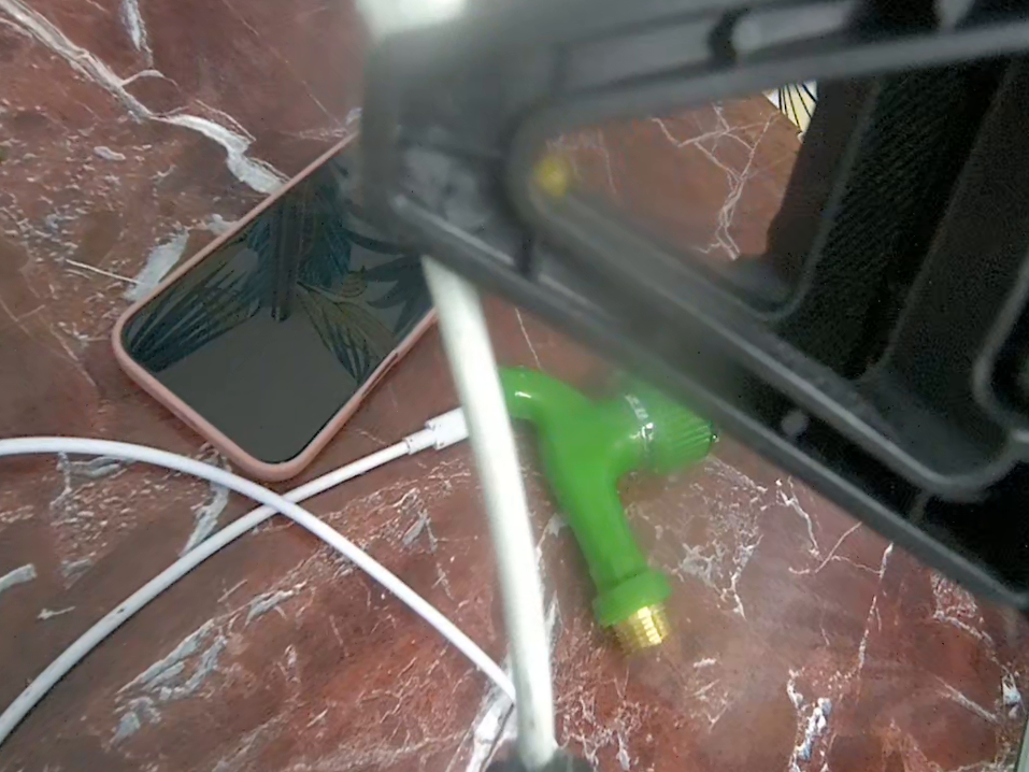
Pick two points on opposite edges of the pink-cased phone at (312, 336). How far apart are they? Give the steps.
Physical span ≈ 7.8 cm
Endpoints: (221, 234), (368, 398)
Span in the image = √((368 − 221)² + (398 − 234)²) = 220 px
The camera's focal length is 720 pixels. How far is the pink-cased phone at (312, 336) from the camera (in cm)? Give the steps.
Depth = focal length × physical span / span in the image = 720 × 7.8 / 220 = 25.5 cm
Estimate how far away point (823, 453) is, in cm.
7.6
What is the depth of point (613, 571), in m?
0.246
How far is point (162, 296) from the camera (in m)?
0.243
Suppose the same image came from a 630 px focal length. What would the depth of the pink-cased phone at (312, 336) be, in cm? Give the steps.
Depth = focal length × physical span / span in the image = 630 × 7.8 / 220 = 22.3 cm
